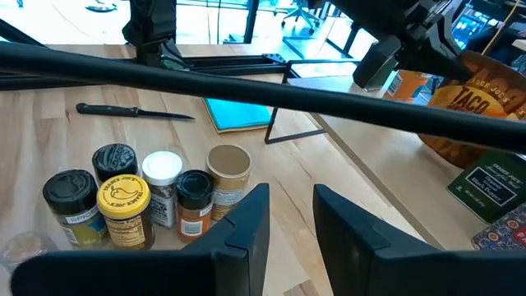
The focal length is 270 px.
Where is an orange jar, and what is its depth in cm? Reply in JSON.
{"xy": [194, 187], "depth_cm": 30.0}
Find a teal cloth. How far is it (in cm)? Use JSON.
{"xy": [234, 115], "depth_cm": 56.3}
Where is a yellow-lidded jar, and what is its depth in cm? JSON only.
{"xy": [123, 194], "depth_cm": 27.1}
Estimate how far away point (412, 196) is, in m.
0.31
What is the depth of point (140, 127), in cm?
49.6
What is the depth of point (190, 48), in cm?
76.0
